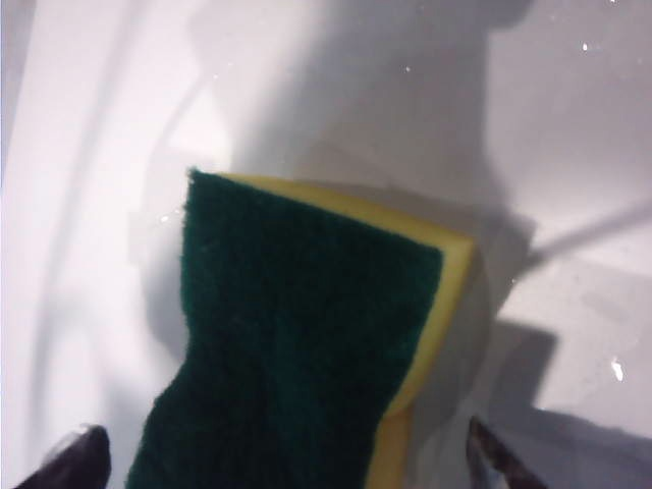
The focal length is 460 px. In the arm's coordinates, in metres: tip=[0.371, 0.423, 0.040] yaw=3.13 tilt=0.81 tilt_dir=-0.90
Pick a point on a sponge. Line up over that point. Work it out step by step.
Sponge: pixel (320, 292)
Where the gripper would land: (314, 412)
Offset right in the image ~ 0.003 m
Offset up in the image ~ 0.027 m
Image right, in the arm's axes = (cos(yaw), sin(yaw)) = (cos(3.13), sin(3.13)) = (-1.000, 0.012)
Image up, in the arm's axes = (-sin(yaw), cos(yaw)) = (-0.012, -1.000)
Move = offset right * image right + offset up * image up = 0.003 * (-1.000, 0.012) + 0.027 * (-0.012, -1.000) = (-0.003, -0.027) m
Target = tip + move = (0.371, 0.423) + (-0.003, -0.027) = (0.368, 0.396) m
Distance to move = sqrt((-0.003)**2 + (-0.027)**2) = 0.027 m
Lined up before moving (within 0.02 m)? 0.027 >= 0.02, so no
